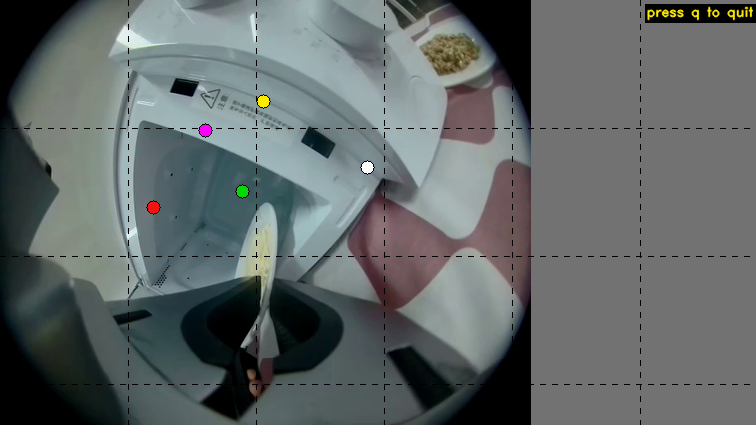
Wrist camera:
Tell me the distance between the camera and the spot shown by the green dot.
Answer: Approximately 353 mm.
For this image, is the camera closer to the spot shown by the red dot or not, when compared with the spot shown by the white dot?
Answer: no
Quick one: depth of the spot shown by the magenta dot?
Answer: 71 mm, roughly.
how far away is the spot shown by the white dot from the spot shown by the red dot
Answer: Best guess: 230 mm.
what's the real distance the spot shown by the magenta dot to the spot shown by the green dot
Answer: Approximately 284 mm.
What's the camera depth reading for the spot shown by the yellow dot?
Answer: Estimated at 60 mm.
